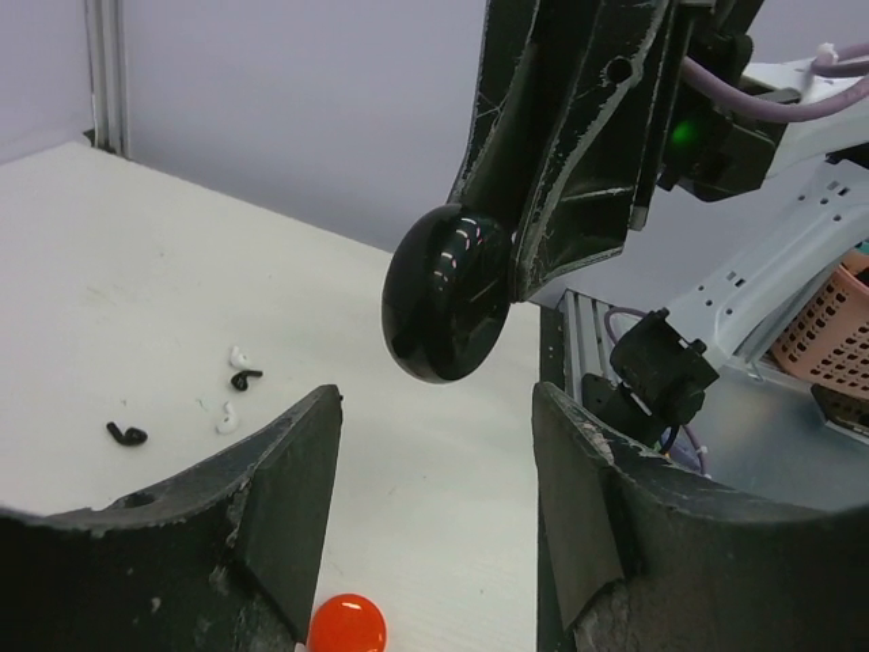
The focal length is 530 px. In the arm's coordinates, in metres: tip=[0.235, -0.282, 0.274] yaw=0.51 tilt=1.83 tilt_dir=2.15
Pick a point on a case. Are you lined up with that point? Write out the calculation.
Case: at (446, 310)
Going straight down, the gripper lands at: (434, 393)
Gap right in the image ≈ -0.004 m
Gap up in the image ≈ 0.000 m
Image right, in the arm's axes = (cos(yaw), sin(yaw)) = (cos(0.51), sin(0.51)) = (0.873, 0.488)
Image up, in the arm's axes = (-sin(yaw), cos(yaw)) = (-0.488, 0.873)
Move = gap right × image right + gap up × image up = -0.004 × (0.873, 0.488) + 0.000 × (-0.488, 0.873) = (-0.003, -0.002) m
Goal = tip + move = (0.235, -0.282) + (-0.003, -0.002) = (0.232, -0.284) m
Distance to move = √((-0.003)² + (-0.002)²) = 0.004 m
Lined up (within 0.02 m)? 0.004 < 0.02, so yes
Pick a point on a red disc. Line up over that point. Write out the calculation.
Red disc: at (346, 626)
Going straight down, the gripper lands at: (434, 393)
Gap right in the image ≈ 0.006 m (measured parallel to the ground, though from here the point appears left of the landing spot)
Gap up in the image ≈ 0.050 m (measured parallel to the ground, though from here the point appears below the landing spot)
Image right, in the arm's axes = (cos(yaw), sin(yaw)) = (cos(0.51), sin(0.51)) = (0.873, 0.488)
Image up, in the arm's axes = (-sin(yaw), cos(yaw)) = (-0.488, 0.873)
Move = gap right × image right + gap up × image up = 0.006 × (0.873, 0.488) + 0.050 × (-0.488, 0.873) = (-0.019, 0.047) m
Goal = tip + move = (0.235, -0.282) + (-0.019, 0.047) = (0.216, -0.235) m
Distance to move = √((-0.019)² + 0.047²) = 0.051 m
Lined up before moving (within 0.02 m)? 0.051 ≥ 0.02, so no
